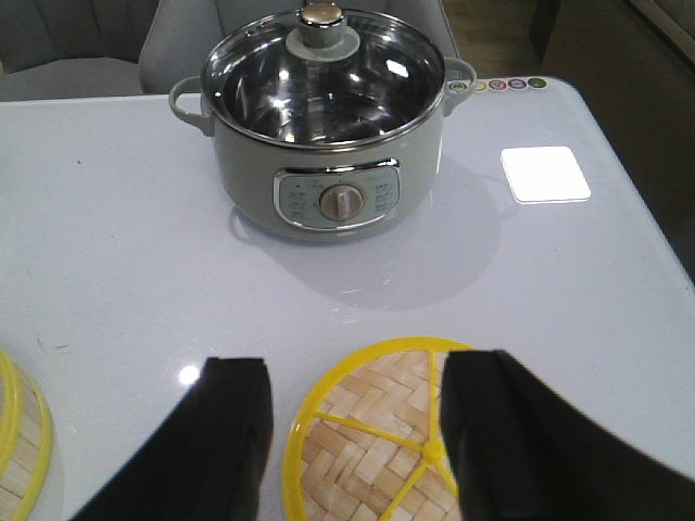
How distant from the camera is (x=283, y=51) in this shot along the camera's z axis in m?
0.52

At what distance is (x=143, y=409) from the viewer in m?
0.46

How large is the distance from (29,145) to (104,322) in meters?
0.31

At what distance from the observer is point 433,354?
1.526ft

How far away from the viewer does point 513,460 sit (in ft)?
0.28

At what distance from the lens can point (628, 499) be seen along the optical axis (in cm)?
6.7

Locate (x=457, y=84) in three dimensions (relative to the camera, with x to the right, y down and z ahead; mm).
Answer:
(162, -234, 765)

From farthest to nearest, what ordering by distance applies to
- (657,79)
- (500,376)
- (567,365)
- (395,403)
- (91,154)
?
(657,79), (91,154), (567,365), (395,403), (500,376)

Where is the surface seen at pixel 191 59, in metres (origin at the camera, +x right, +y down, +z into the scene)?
(-0.230, -0.284, 0.810)

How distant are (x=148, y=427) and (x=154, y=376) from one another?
0.05 meters

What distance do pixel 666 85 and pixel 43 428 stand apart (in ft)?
4.08

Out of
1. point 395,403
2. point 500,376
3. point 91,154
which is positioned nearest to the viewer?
point 500,376

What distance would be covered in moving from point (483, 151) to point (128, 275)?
44.1cm

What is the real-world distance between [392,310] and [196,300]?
0.636 feet

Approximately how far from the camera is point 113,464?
16.86 inches

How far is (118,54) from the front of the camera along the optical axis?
4.400 ft

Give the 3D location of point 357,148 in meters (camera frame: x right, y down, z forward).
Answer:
(0.012, -0.087, 0.463)

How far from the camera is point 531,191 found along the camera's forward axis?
62.7 centimetres

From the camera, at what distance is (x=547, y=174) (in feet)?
2.12

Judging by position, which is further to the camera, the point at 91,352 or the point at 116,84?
the point at 116,84

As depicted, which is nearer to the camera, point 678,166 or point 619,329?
point 619,329

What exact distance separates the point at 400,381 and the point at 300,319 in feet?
0.40
